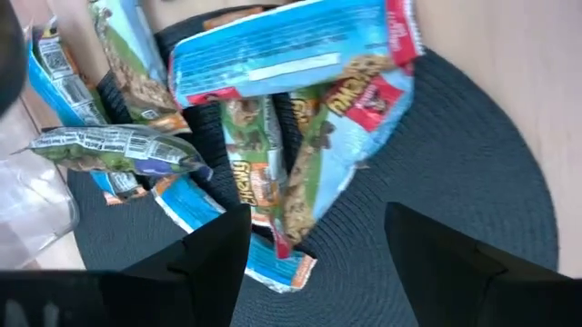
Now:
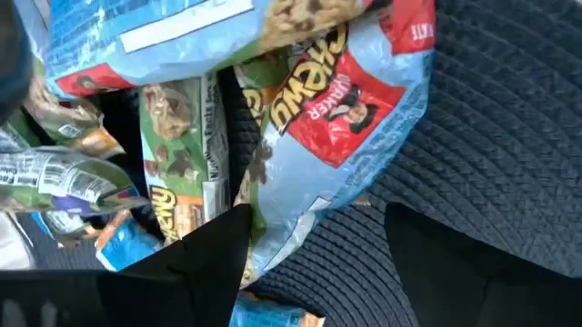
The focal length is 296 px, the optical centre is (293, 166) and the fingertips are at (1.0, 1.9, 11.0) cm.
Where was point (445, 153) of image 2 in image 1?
[403, 130]
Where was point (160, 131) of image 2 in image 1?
[237, 121]
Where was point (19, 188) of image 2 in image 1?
[106, 153]
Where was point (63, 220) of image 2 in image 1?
[122, 181]
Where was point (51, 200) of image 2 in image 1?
[133, 162]
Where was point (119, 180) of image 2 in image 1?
[189, 150]
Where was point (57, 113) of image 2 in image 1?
[146, 102]
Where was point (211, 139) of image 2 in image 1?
[269, 123]
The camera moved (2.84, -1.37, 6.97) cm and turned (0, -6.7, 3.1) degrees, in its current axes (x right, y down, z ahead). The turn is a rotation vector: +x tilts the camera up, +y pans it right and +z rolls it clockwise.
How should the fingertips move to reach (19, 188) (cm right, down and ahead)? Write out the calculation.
In image 1: (106, 153)
Lens distortion: small
With the camera's turn undone = (106, 153) rotated by (0, 6.7, -3.1) degrees = (151, 162)
Shift in x = 151 - 19 = 132 px
Pixels from centre = 151 - 293 = -142 px
Depth = (focal length * move right - pixels from centre * move ahead) / shift = (296 * 2.84 - (-142) * 6.97) / 132 = (840.64 - (-989.74)) / 132 = 1830.38 / 132 = 13.9 cm
Right of the camera ~ -13.1 cm
Down from the camera ~ 1.1 cm
From the fingertips = (right, down, depth) - fingertips = (-13.1, 1.1, 13.9) - (1.0, 1.9, 11.0) = (-14.1, -0.8, 2.9) cm
Between the fingers? no
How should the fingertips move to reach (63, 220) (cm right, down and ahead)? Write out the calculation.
In image 1: (122, 181)
Lens distortion: small
With the camera's turn undone = (122, 181) rotated by (0, 6.7, -3.1) degrees = (166, 188)
Shift in x = 166 - 63 = 103 px
Pixels from centre = 166 - 293 = -127 px
Depth = (focal length * move right - pixels from centre * move ahead) / shift = (296 * 2.84 - (-127) * 6.97) / 103 = (840.64 - (-885.19)) / 103 = 1725.83 / 103 = 16.8 cm
Right of the camera ~ -13.3 cm
Down from the camera ~ 3.1 cm
From the fingertips = (right, down, depth) - fingertips = (-13.3, 3.1, 16.8) - (1.0, 1.9, 11.0) = (-14.3, 1.2, 5.8) cm
Between the fingers? no
